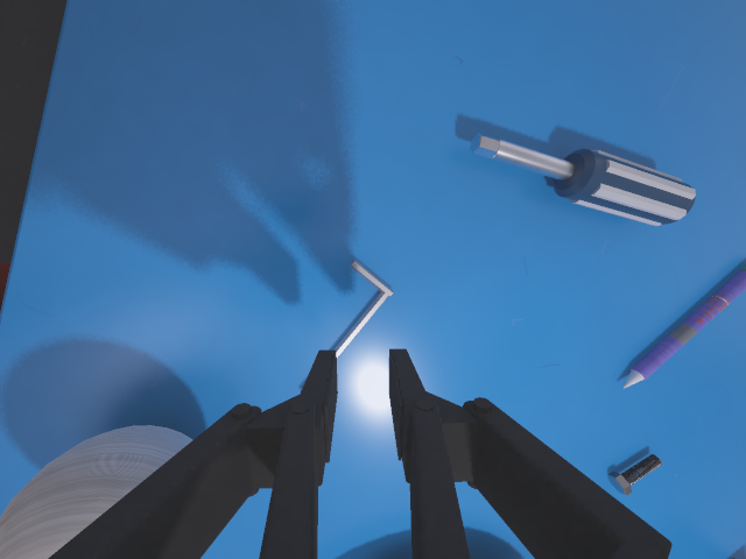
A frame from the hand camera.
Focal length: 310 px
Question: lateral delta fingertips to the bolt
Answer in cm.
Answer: Right by 19.3 centimetres.

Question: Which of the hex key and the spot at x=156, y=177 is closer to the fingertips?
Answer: The hex key.

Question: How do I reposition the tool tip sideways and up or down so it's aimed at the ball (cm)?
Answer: Left by 8.8 centimetres and down by 2.3 centimetres.

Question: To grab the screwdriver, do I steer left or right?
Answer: Right.

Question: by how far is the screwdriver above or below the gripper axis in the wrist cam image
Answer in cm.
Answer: Up by 7.2 centimetres.

